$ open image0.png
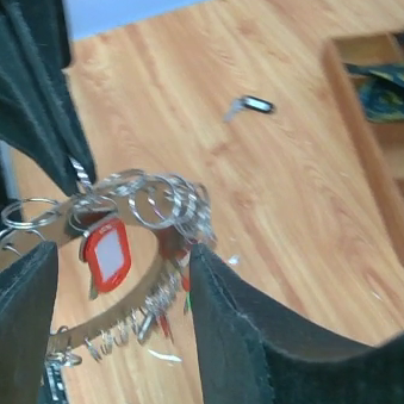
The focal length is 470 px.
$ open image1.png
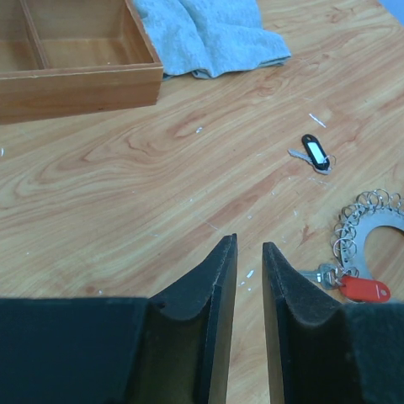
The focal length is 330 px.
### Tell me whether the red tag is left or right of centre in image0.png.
Left.

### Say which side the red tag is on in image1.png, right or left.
Right.

